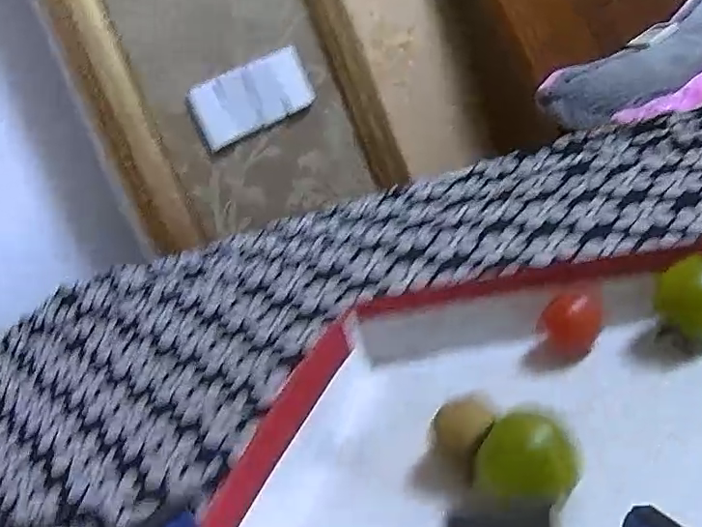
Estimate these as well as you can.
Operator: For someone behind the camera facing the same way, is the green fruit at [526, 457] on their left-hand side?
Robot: no
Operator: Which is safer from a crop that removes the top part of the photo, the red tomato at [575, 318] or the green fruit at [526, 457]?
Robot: the green fruit
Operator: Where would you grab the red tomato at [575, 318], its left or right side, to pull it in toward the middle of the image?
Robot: left
